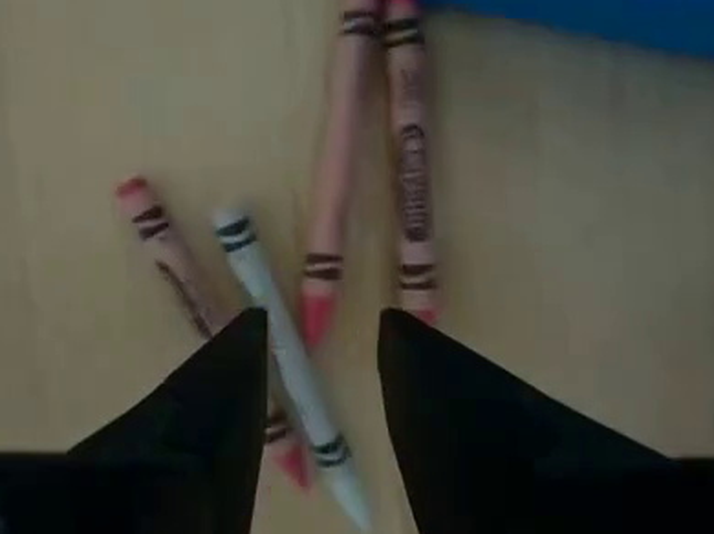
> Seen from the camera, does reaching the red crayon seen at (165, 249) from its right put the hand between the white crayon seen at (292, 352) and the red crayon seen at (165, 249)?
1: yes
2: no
1: yes
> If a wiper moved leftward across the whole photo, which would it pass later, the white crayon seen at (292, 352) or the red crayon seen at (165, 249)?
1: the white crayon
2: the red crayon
2: the red crayon
